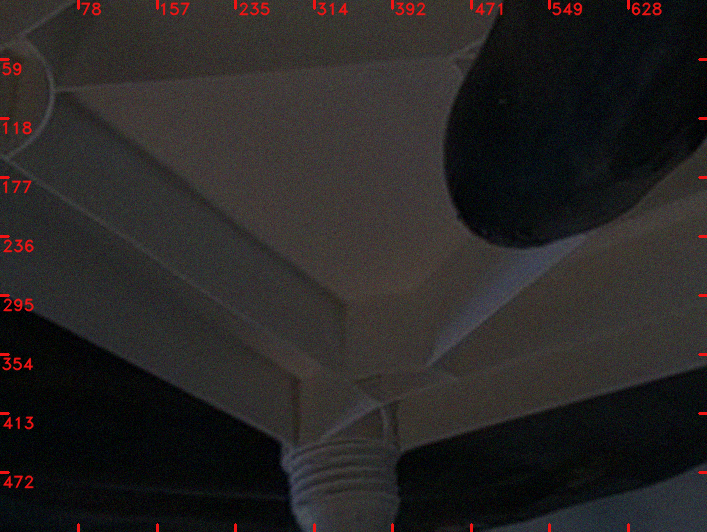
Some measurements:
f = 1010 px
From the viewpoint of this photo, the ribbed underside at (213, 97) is 0.277 meters away.
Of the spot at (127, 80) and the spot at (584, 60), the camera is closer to the spot at (584, 60).
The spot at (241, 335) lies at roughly 0.395 meters from the camera.
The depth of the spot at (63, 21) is 0.237 meters.
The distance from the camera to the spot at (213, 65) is 0.234 meters.
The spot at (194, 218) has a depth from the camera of 0.315 meters.
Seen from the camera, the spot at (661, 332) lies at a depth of 0.408 meters.
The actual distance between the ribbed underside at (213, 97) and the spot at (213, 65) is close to 0.043 meters.
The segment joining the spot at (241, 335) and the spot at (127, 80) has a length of 0.178 meters.
